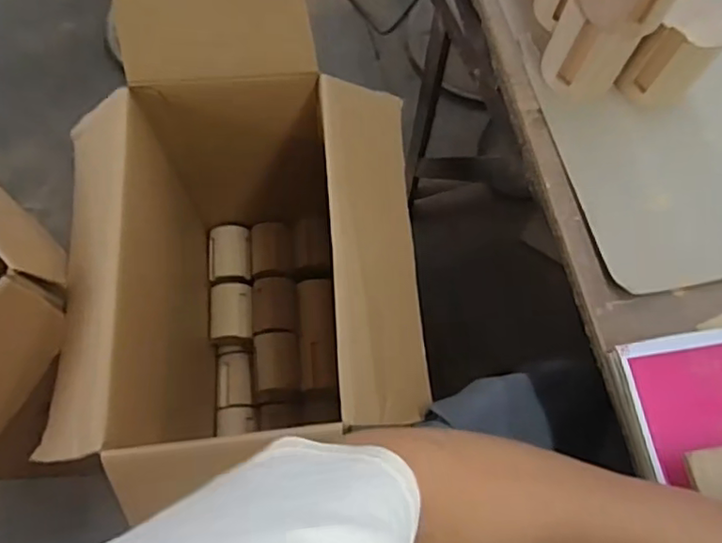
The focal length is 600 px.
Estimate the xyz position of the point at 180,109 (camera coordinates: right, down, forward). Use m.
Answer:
(-0.241, -0.217, 0.814)

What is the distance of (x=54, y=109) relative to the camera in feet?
4.742

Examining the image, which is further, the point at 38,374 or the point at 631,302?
the point at 38,374

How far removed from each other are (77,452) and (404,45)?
1.159 metres

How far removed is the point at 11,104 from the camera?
145.0 centimetres

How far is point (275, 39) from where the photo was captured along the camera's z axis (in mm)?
743

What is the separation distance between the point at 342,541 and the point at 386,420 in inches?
17.11

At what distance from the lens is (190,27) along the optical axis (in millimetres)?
721

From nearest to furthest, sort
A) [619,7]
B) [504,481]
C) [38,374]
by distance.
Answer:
[504,481] → [619,7] → [38,374]

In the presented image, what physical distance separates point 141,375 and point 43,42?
3.658 ft

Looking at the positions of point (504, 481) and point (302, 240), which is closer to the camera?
point (504, 481)

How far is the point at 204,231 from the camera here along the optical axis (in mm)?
1158

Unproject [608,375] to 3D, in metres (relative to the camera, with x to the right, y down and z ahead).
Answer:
(0.226, 0.095, 0.546)

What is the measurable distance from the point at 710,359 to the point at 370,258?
0.371m

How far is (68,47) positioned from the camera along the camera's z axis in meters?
1.487

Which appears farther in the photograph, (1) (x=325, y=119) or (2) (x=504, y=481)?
(1) (x=325, y=119)

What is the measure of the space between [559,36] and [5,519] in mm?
1114

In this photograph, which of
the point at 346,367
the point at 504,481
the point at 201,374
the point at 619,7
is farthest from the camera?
the point at 201,374

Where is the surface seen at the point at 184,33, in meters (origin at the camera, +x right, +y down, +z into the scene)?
(-0.210, -0.285, 0.726)

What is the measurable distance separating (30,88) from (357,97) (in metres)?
1.057

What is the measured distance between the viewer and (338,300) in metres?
0.692

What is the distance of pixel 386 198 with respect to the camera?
0.776 meters

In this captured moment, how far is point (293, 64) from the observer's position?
769 mm
